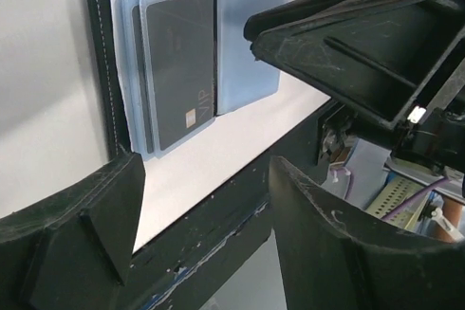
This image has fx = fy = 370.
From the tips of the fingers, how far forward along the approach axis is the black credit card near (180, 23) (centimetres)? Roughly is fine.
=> ~8 cm
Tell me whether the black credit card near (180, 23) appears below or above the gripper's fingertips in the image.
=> above
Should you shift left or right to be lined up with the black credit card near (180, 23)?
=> left
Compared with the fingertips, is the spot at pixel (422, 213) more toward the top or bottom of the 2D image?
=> bottom
